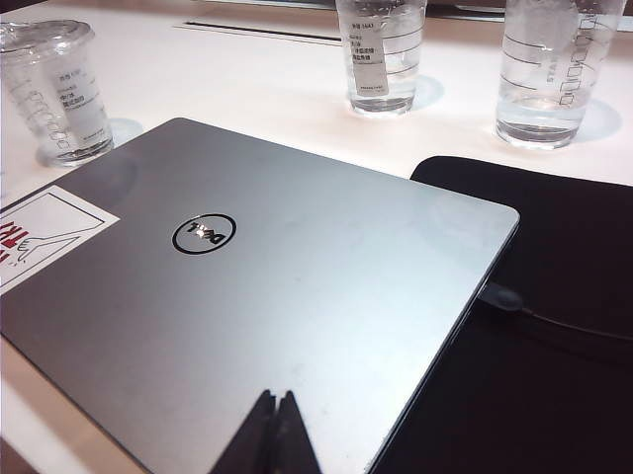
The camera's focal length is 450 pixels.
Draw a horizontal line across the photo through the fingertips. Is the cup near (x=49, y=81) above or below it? above
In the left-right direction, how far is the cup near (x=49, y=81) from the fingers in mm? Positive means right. -214
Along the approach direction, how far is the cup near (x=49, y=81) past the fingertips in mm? 303
